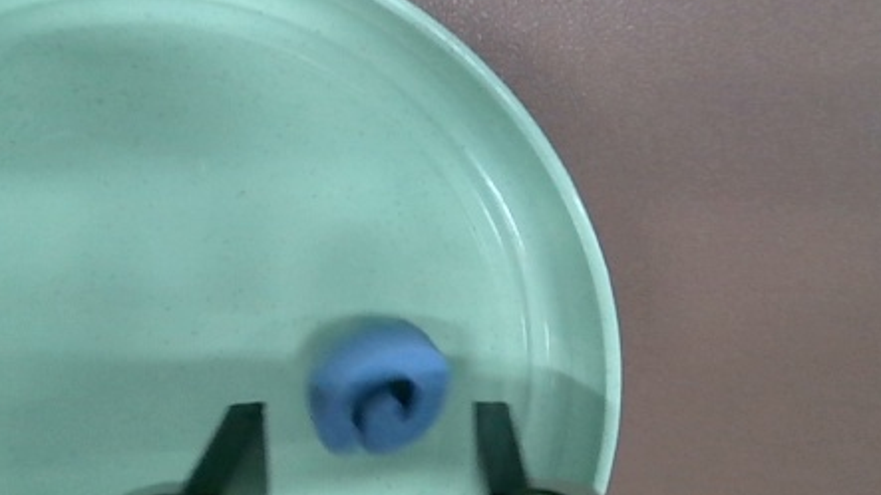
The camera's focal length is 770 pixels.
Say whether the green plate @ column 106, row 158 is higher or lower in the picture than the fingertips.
higher
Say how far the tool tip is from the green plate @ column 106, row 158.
8.2 cm
